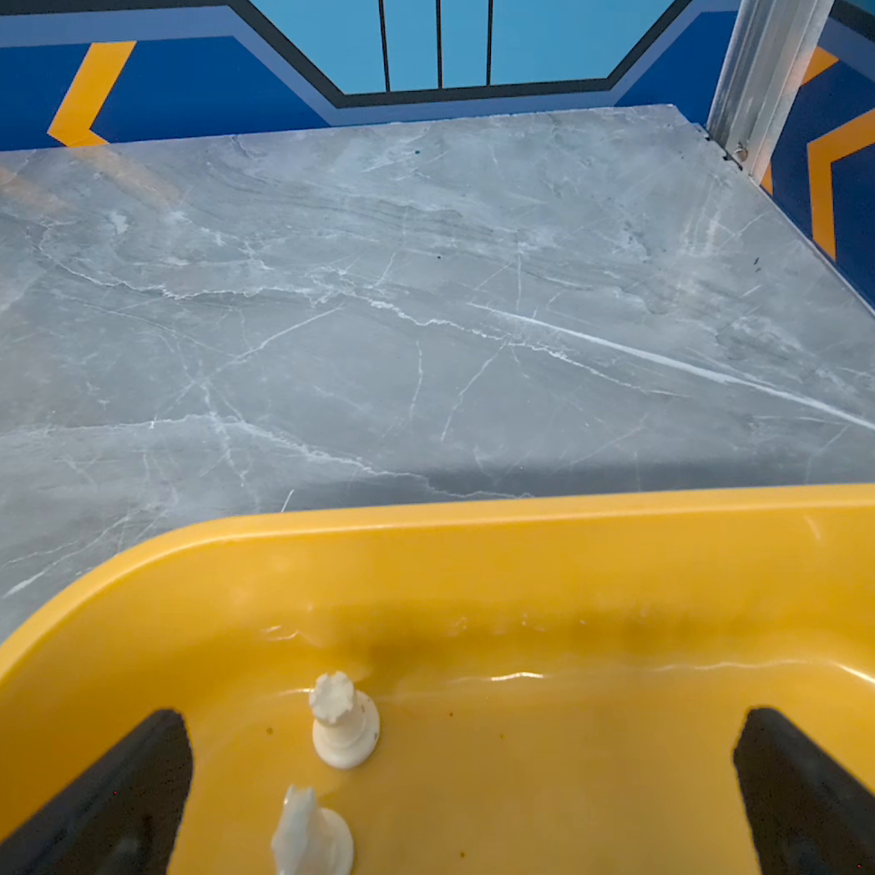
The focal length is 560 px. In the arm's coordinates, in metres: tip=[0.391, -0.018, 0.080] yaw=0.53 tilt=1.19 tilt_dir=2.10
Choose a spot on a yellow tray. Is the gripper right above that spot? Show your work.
Yellow tray: pixel (566, 642)
Where the gripper would land: (457, 811)
Offset right in the image ≈ 0.031 m
Offset up in the image ≈ 0.037 m
Image right, in the arm's axes = (cos(yaw), sin(yaw)) = (cos(0.53), sin(0.53)) = (0.863, 0.506)
Image up, in the arm's axes = (-sin(yaw), cos(yaw)) = (-0.506, 0.863)
Move = offset right · image right + offset up · image up = 0.031 · (0.863, 0.506) + 0.037 · (-0.506, 0.863) = (0.008, 0.048) m
New position = tip + move = (0.391, -0.018) + (0.008, 0.048) = (0.399, 0.030) m
Length of the move = √(0.008² + 0.048²) = 0.049 m
Lined up (within 0.02 m)? 0.049 ≥ 0.02, so no
